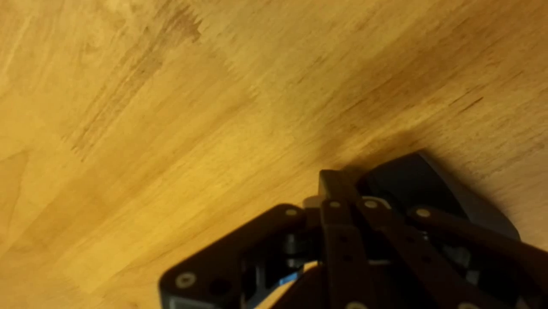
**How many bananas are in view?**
None

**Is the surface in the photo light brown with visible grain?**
Yes, it is

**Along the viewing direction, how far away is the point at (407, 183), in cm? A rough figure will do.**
16 centimeters

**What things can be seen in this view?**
A wooden surface, a black gripper and a dark rounded object

